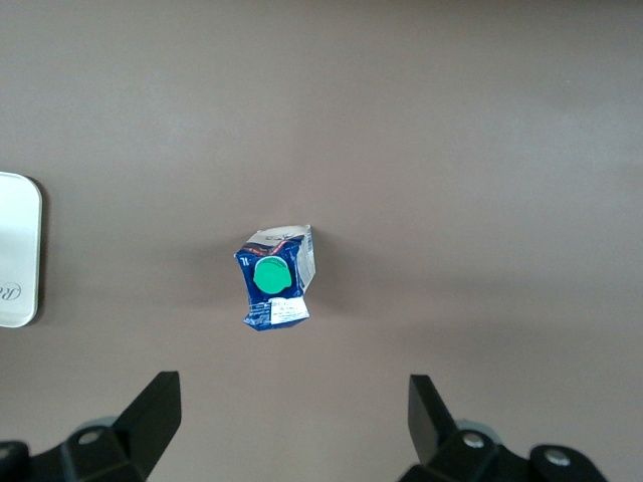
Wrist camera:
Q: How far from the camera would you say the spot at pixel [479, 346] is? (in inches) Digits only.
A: 22.5
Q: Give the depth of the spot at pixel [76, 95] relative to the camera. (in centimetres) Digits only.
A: 52.0
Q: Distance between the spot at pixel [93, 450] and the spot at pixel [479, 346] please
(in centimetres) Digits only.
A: 56.0
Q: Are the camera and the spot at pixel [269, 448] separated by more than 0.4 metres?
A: yes
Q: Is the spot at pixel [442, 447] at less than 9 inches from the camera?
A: yes
